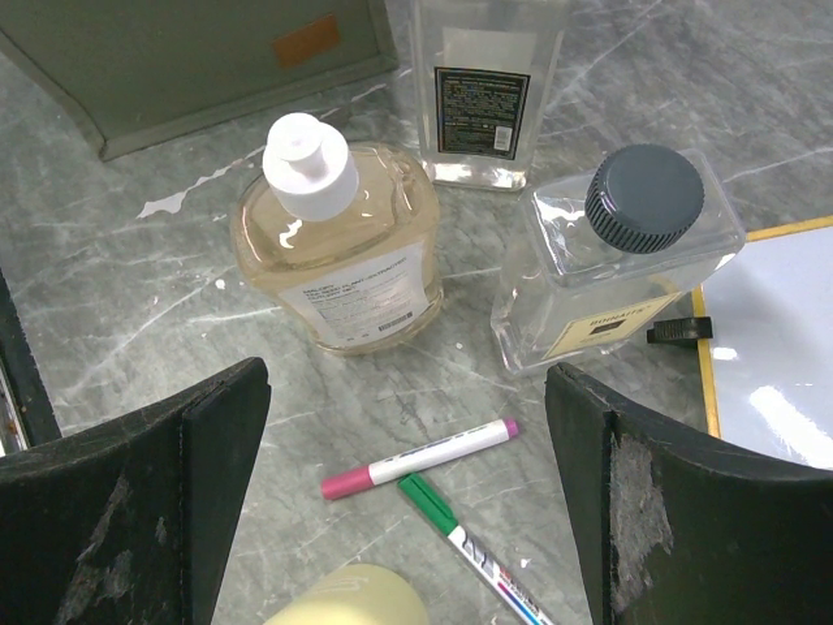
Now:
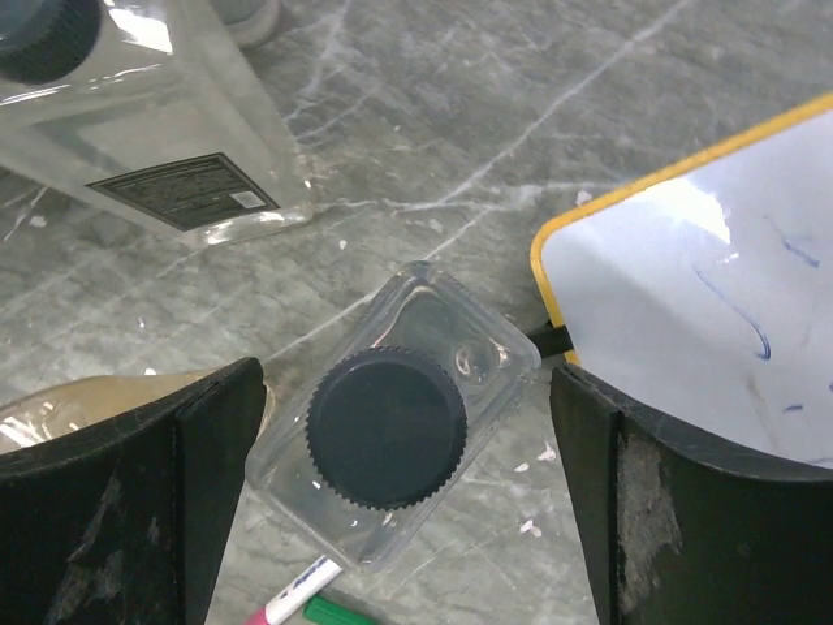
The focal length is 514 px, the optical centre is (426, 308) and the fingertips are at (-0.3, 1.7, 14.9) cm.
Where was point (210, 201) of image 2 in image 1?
[479, 127]
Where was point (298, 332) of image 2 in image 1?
[477, 266]
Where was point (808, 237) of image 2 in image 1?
out of view
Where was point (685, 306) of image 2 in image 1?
[825, 333]
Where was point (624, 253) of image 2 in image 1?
[786, 276]
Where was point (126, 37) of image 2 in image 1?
out of view
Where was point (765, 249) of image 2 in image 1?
out of view
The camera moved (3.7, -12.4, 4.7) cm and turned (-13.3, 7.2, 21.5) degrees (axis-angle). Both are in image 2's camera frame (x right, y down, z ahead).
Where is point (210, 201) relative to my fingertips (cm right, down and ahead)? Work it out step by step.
In image 1: (479, 127)
Lens distortion: small
Corrected for the turn = (479, 127) rotated by (13.3, -7.2, -21.5) degrees = (315, -16)
Shift in y = -16 - 201 = -217 px
Pixels from centre = -16 - 308 = -324 px
Depth = (focal length * move down - pixels from centre * move ahead) / shift = (514 * (-12.4) - (-324) * 4.7) / (-217) = (-6373.6 - (-1522.8)) / (-217) = -4850.8 / (-217) = 22.4 cm
Right of the camera = (x - centre x) * depth / focal length = (210 - 426) * 22.4 / 514 = -9.4 cm
Down from the camera = (y - centre y) * depth / focal length = (201 - 308) * 22.4 / 514 = -4.7 cm
Offset = (right, down, depth) - fingertips = (-9.4, -4.7, 22.4) - (-0.3, 1.7, 14.9) = (-9.1, -6.4, 7.5) cm
Between the fingers? no
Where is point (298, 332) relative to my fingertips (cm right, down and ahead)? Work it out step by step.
In image 1: (477, 266)
Lens distortion: small
Corrected for the turn = (477, 266) rotated by (13.3, -7.2, -21.5) degrees = (372, 140)
Shift in y = 140 - 332 = -192 px
Pixels from centre = 140 - 308 = -168 px
Depth = (focal length * move down - pixels from centre * move ahead) / shift = (514 * (-12.4) - (-168) * 4.7) / (-192) = (-6373.6 - (-789.6)) / (-192) = -5584 / (-192) = 29.1 cm
Right of the camera = (x - centre x) * depth / focal length = (298 - 426) * 29.1 / 514 = -7.2 cm
Down from the camera = (y - centre y) * depth / focal length = (332 - 308) * 29.1 / 514 = 1.4 cm
Offset = (right, down, depth) - fingertips = (-7.2, 1.4, 29.1) - (-0.3, 1.7, 14.9) = (-6.9, -0.3, 14.2) cm
Between the fingers? no
